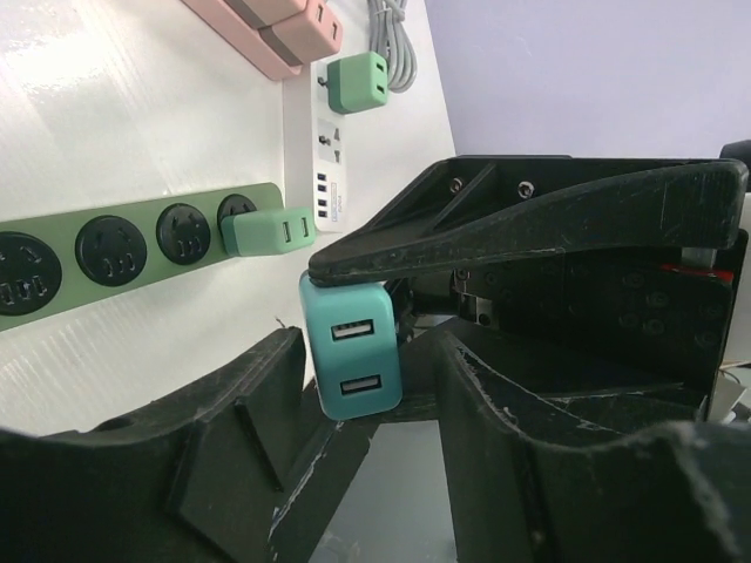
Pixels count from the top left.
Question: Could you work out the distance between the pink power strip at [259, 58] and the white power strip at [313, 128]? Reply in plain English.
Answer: 6.6 cm

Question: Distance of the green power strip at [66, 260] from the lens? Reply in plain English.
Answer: It's roughly 21.8 cm from the lens.

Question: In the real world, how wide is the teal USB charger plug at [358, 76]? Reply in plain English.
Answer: About 5.2 cm.

